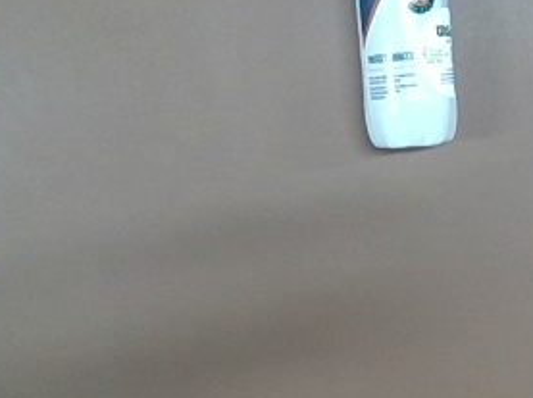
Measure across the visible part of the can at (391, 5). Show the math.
True span ≈ 6.9 cm
Opposite edges: (357, 8), (447, 1)
Span in pixels = √((447 − 357)² + (8 − 1)²) = 90 px
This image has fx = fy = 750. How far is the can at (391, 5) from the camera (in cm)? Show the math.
Distance from the camera = focal length × true span / span in pixels = 750 × 6.9 / 90 = 57.5 cm
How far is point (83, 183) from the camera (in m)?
0.666
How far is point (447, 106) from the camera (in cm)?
58.5
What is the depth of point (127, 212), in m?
0.670
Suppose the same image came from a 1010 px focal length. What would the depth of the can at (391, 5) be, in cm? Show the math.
Distance from the camera = focal length × true span / span in pixels = 1010 × 6.9 / 90 = 77.4 cm
